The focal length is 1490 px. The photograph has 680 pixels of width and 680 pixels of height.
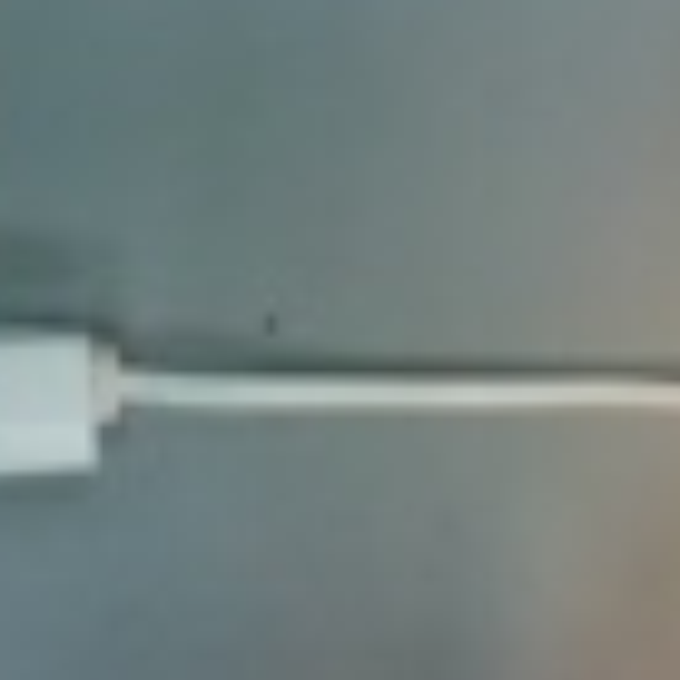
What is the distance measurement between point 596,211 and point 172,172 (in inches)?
3.56

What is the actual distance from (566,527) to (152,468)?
9.7 cm

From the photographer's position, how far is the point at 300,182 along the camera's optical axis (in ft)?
1.046

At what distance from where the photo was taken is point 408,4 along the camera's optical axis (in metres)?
0.307

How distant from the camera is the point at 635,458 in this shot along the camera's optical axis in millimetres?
341

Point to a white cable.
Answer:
(487, 399)

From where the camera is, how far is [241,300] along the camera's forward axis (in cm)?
32.7

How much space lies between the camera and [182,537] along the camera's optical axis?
1.139 feet

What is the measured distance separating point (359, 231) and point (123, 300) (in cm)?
5.4

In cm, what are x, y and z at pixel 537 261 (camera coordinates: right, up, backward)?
(4.3, 1.7, -32.4)

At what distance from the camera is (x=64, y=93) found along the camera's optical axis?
0.313 meters

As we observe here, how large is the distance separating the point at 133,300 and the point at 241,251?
2.6 cm

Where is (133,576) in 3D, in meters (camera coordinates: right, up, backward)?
(-0.049, -0.056, -0.351)

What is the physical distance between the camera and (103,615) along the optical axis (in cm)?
35.4

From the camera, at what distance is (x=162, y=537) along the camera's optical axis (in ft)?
1.139
